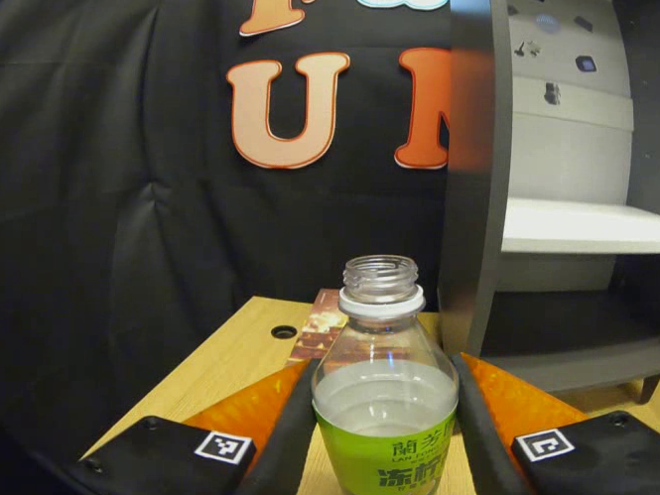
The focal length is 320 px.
So which is further, the table at (217, 363) or the bottle at (384, 413)? The table.
Give the depth of the spot at (584, 270) relative to the camera. Approximately 46 cm.
Based on this photo, what's the distance between the table at (217, 363) and the bottle at (384, 413)? Approximately 54 cm.
Distance of the spot at (129, 118) from the lens? Approximately 72 cm.
Estimate how far the spot at (234, 106) lies from the spot at (505, 424) in the physical scene. Approximately 88 cm.
Depth to the spot at (292, 42), please. Approximately 65 cm.
